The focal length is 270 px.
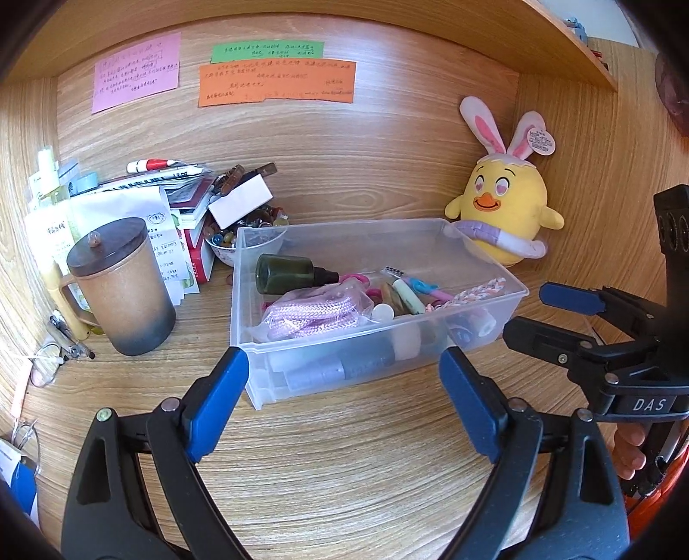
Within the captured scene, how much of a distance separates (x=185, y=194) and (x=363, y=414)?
0.895ft

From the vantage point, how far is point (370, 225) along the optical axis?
29.9 centimetres

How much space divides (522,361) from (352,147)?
352 mm

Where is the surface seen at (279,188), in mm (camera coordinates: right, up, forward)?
(-91, 127, 353)

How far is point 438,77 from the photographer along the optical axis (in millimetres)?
302

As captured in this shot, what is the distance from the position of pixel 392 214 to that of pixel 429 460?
0.366m

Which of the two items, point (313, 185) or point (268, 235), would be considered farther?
point (313, 185)

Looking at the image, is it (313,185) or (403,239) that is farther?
(313,185)

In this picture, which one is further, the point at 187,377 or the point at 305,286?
the point at 305,286

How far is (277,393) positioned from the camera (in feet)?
0.594

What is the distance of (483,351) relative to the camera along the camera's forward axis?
24.3cm

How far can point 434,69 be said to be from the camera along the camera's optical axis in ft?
0.961

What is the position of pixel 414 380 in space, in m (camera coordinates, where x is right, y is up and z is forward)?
(0.063, -0.090, 0.216)

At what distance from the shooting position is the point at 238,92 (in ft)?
0.846

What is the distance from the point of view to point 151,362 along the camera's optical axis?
0.652 ft

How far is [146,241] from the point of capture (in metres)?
0.181

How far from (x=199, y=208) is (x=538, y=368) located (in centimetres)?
41.4

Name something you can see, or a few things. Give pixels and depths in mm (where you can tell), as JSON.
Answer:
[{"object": "lidded mug", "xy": [120, 284], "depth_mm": 158}, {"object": "clear bin", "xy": [374, 301]}, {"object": "dark bottle", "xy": [286, 273], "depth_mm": 259}]
